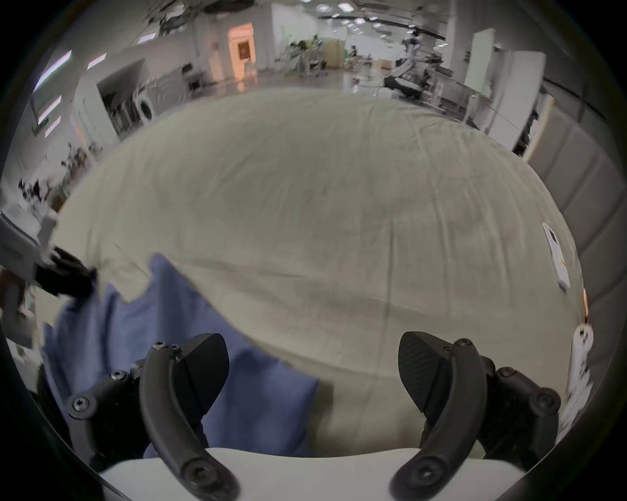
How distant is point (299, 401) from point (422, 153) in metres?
0.341

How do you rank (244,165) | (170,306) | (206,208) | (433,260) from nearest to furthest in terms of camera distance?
1. (170,306)
2. (433,260)
3. (206,208)
4. (244,165)

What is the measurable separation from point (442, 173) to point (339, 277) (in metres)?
0.227

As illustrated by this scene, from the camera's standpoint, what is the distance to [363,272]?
136 millimetres

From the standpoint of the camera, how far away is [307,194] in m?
0.179

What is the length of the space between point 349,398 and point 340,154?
0.257m

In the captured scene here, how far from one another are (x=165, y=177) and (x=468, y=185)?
461mm

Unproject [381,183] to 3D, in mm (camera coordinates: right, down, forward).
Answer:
(76, -75, 191)

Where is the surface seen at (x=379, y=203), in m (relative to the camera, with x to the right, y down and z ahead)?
(0.066, -0.047, 0.174)

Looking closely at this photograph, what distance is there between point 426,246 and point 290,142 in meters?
0.227

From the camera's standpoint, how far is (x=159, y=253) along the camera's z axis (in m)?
0.142

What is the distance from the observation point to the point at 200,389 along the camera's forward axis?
0.181 ft

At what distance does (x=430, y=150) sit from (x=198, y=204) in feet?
1.175

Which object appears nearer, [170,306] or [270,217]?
[170,306]

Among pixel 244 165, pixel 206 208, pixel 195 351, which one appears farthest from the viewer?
pixel 244 165

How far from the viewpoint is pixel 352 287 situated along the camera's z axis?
129 mm

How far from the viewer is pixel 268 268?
137 mm

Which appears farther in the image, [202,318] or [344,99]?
[344,99]

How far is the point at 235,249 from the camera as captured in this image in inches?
5.75

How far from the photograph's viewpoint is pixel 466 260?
14.0 cm

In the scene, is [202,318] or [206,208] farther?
[206,208]

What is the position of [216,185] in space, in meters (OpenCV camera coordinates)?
(-0.115, -0.077, 0.192)

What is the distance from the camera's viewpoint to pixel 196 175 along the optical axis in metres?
0.206
